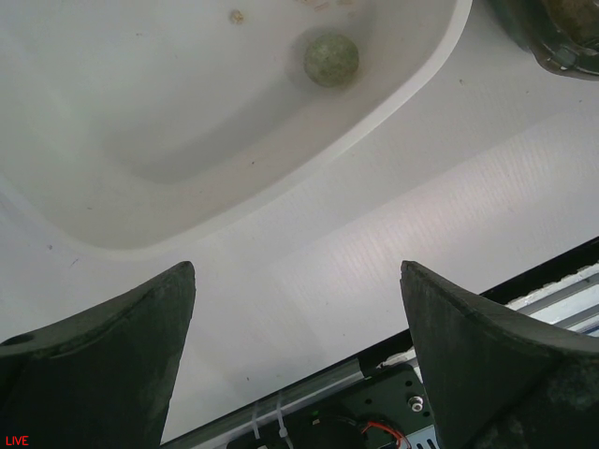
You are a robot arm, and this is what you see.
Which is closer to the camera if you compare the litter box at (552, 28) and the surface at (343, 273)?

litter box at (552, 28)

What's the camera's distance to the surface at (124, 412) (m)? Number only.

0.090

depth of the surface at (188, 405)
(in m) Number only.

0.339

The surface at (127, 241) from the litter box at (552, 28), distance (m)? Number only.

0.265

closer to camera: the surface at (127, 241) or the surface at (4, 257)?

surface at (127, 241)

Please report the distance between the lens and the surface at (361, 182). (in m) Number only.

0.279

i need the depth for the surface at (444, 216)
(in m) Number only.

0.288

